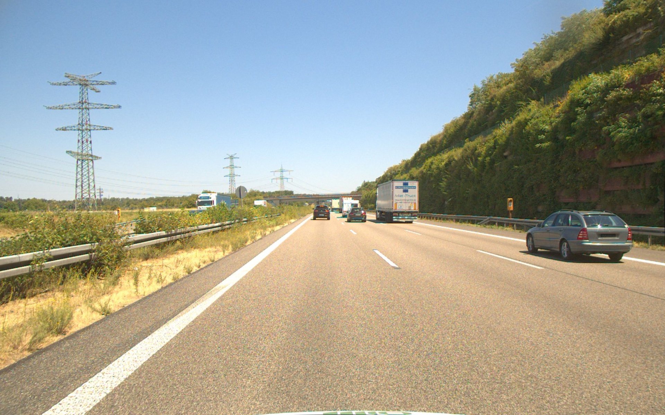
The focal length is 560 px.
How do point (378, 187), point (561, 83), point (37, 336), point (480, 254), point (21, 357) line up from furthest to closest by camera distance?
point (378, 187) > point (561, 83) > point (480, 254) > point (37, 336) > point (21, 357)

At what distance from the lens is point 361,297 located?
31.6ft

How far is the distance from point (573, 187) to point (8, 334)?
3552cm

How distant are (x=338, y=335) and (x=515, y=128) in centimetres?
4500

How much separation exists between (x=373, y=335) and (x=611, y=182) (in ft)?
96.0

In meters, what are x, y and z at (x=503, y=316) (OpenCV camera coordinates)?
(2.35, 1.53, 7.98)

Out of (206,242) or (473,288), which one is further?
(206,242)

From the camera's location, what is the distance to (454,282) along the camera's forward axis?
11.5 m

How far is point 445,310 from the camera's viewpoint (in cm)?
843

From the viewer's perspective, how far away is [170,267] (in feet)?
44.1

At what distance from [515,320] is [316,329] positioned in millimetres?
2795

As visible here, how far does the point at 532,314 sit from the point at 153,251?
11.0 metres

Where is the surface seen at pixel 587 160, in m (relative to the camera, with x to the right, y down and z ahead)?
(15.37, -2.55, 34.42)

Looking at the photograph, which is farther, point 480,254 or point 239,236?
point 239,236

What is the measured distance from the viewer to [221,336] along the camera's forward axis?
21.9 ft

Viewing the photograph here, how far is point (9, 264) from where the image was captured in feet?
26.8

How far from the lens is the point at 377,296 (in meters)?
9.57

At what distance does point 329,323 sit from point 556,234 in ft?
40.1

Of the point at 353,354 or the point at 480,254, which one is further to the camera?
the point at 480,254

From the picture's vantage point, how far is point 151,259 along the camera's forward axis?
50.2 feet

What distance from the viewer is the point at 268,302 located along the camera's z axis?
9.01m

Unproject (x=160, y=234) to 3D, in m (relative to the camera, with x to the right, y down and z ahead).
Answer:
(-4.98, 0.82, 15.71)

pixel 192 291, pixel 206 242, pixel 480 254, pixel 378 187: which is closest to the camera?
pixel 192 291
